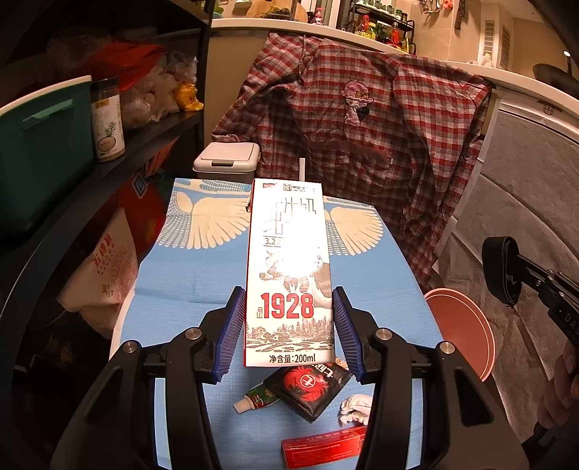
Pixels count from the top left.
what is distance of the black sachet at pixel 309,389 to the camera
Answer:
205 mm
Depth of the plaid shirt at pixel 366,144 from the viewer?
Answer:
654 mm
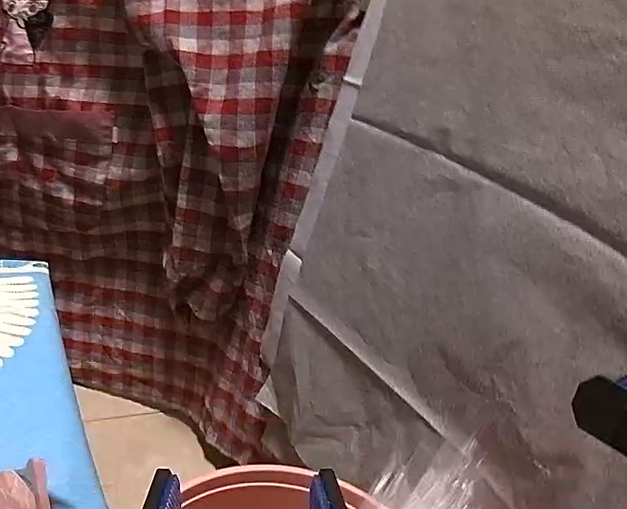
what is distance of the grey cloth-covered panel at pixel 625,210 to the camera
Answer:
271 mm
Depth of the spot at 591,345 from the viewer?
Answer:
286 mm
